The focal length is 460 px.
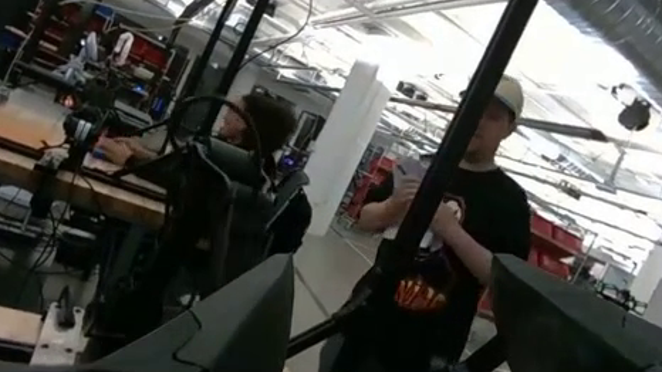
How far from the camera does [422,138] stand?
5.282 m

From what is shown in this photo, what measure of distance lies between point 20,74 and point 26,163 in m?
1.410

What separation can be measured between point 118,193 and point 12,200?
142.7cm

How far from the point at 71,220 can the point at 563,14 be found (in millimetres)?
3140

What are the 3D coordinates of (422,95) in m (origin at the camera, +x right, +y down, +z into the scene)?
(1.037, -1.014, 5.163)

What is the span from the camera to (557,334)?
0.076 meters

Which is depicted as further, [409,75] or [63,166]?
[409,75]

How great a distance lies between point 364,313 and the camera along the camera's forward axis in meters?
0.743

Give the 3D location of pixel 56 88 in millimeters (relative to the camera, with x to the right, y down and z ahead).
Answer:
(-1497, -530, 2589)

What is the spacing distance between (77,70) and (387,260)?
2.552m

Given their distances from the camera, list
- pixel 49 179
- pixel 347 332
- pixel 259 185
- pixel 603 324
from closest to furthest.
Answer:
pixel 603 324 < pixel 259 185 < pixel 347 332 < pixel 49 179

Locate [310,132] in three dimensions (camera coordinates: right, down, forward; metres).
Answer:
(-0.227, -0.605, 5.301)

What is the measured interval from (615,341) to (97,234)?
2889mm

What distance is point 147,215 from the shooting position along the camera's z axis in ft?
5.248

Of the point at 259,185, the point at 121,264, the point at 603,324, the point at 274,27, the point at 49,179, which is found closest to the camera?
the point at 603,324

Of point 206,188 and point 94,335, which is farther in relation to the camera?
point 94,335

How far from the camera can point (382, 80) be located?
197.53 inches

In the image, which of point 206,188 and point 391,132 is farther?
point 391,132

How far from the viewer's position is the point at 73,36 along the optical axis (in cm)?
289.6

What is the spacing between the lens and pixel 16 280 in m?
2.068

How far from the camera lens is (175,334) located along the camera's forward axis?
0.222 ft

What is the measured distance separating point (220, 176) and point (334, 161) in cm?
467.6

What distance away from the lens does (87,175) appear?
159.8cm
